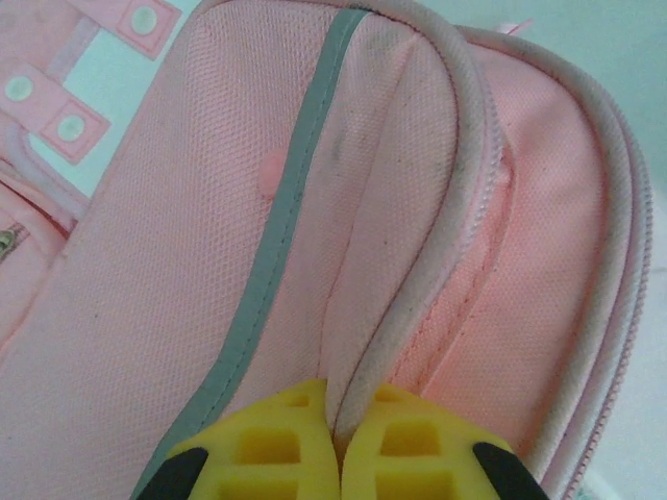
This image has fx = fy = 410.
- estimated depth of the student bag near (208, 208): 134 millimeters
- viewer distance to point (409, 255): 81 millimeters
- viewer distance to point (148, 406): 130 millimeters
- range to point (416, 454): 71 millimeters
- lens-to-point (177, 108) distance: 140 millimeters
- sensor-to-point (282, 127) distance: 131 millimeters
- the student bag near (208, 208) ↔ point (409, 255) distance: 79 millimeters
